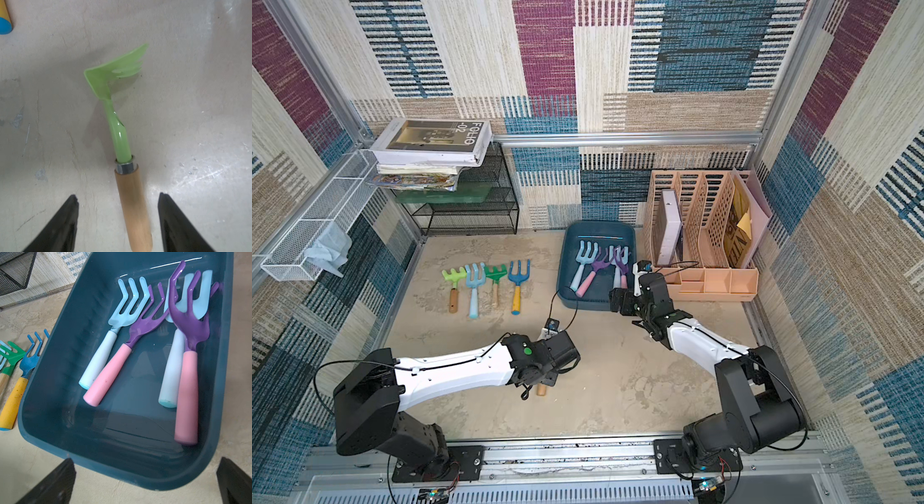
| distance from fingertips to the dark teal storage box located at 44,389 | 0.208m |
